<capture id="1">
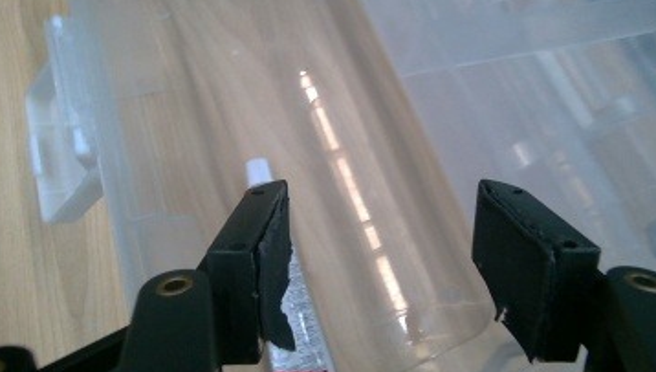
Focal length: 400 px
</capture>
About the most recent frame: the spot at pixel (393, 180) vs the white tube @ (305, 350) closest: the white tube @ (305, 350)
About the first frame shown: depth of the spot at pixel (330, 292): 23.5 centimetres
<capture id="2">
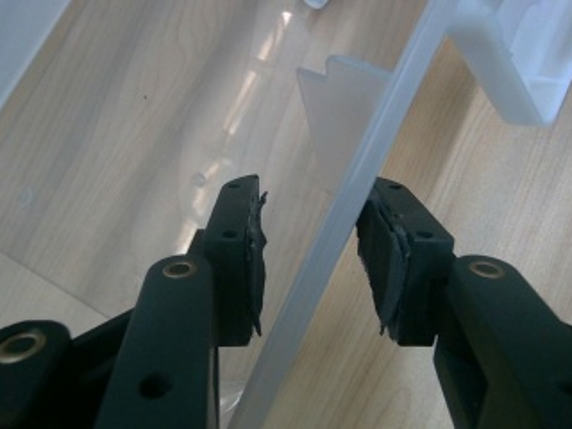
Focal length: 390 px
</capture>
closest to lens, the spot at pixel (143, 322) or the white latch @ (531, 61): the spot at pixel (143, 322)
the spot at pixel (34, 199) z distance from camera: 18.7 centimetres
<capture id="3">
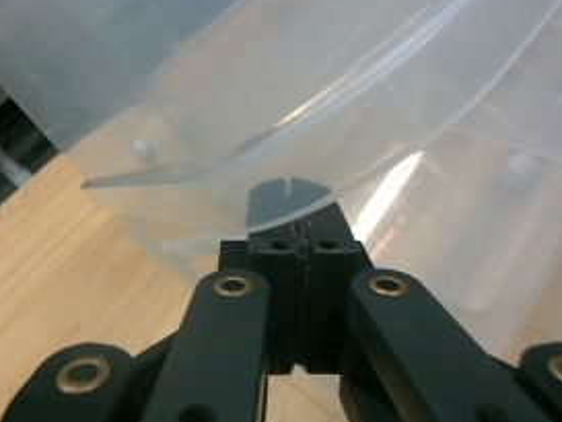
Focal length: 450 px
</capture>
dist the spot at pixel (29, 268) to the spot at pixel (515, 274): 34.1 centimetres
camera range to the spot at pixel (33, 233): 36.6 centimetres
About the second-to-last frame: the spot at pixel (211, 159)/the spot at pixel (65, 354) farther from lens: the spot at pixel (211, 159)
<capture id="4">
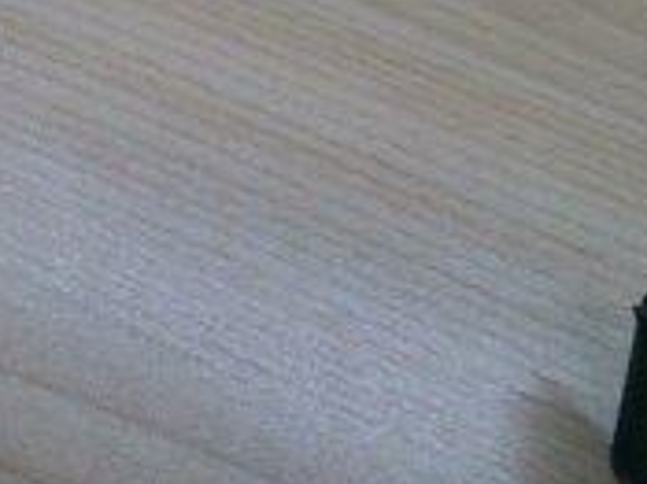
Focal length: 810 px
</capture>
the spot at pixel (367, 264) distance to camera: 11.2 centimetres
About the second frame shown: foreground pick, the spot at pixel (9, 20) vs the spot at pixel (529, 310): the spot at pixel (529, 310)
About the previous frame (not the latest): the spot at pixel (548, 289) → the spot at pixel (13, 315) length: 34.8 centimetres
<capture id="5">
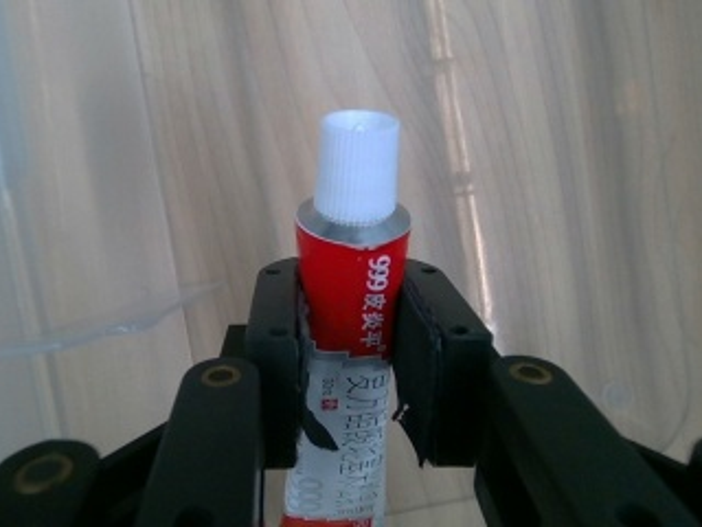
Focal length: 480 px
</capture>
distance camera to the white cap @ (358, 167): 8.2 centimetres
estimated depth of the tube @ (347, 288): 8.8 centimetres
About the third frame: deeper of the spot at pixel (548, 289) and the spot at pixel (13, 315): the spot at pixel (13, 315)
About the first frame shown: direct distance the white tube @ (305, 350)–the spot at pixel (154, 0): 25.9 centimetres
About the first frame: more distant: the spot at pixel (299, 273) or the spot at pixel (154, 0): the spot at pixel (154, 0)
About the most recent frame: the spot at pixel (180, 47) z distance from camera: 15.7 centimetres
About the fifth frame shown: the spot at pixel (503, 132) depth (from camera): 17.2 centimetres
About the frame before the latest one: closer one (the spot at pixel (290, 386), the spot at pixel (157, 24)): the spot at pixel (290, 386)
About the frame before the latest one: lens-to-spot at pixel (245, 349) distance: 10.3 centimetres
